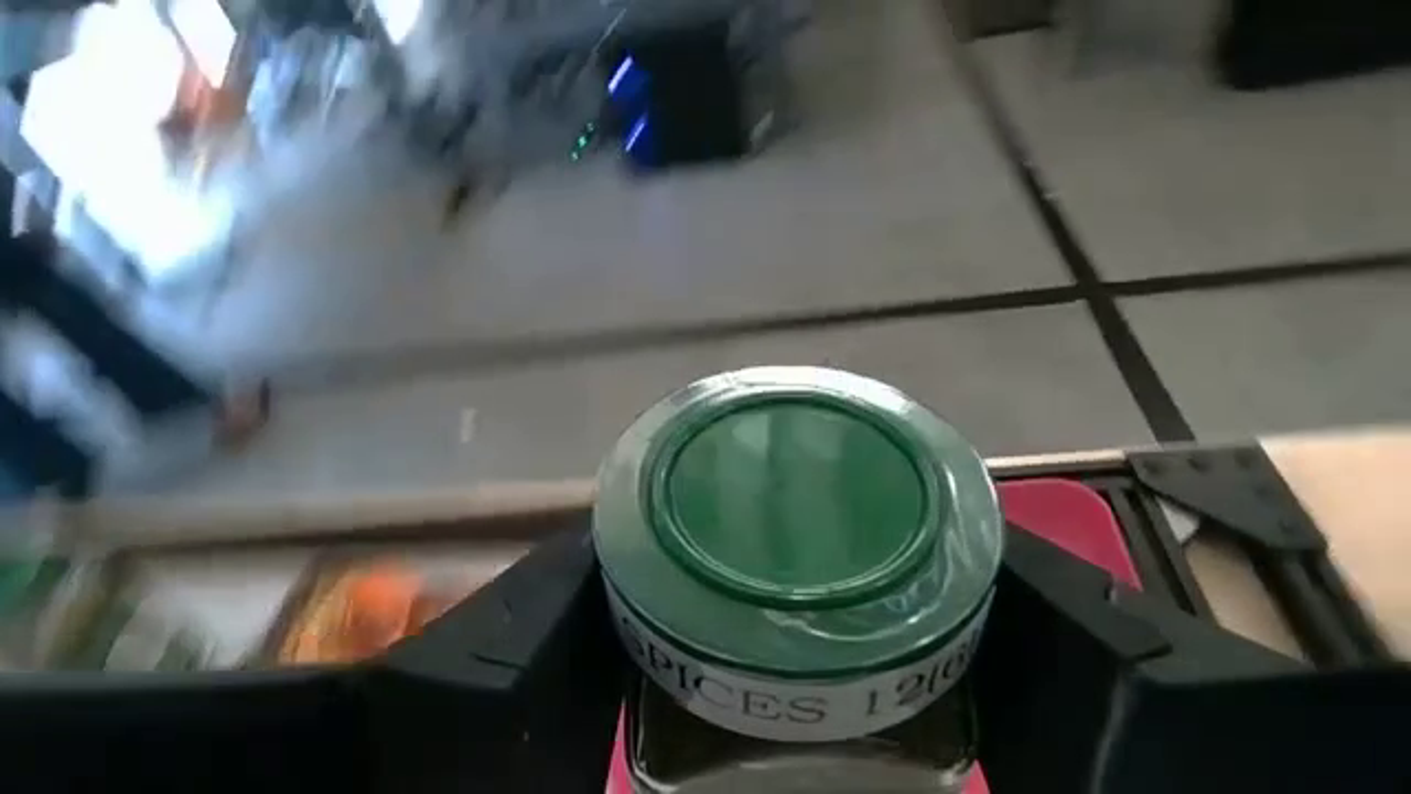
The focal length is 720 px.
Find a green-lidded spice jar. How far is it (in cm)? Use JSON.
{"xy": [801, 526], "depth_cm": 7.7}
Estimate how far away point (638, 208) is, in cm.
264.4
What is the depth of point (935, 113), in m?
2.80
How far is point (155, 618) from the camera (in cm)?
42.0
